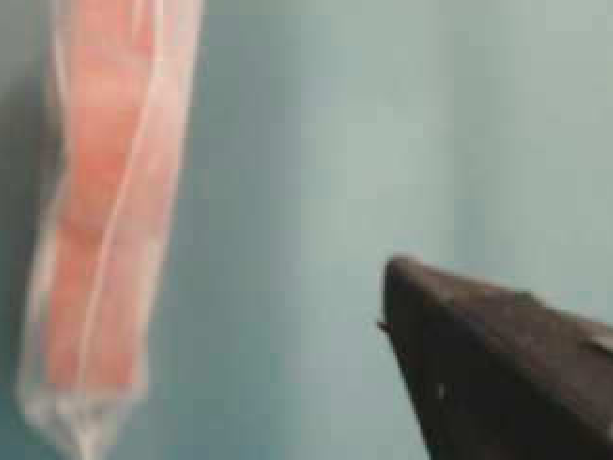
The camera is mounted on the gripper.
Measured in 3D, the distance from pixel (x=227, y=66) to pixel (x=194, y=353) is 93 millimeters.
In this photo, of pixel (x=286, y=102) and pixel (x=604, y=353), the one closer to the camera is pixel (x=604, y=353).
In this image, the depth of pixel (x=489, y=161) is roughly 331 millimeters.
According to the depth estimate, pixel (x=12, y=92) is 318 millimeters from the camera.
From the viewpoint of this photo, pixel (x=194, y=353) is 280 millimeters away.
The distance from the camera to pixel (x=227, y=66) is 337 millimeters.
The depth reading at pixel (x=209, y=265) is 295 millimeters.
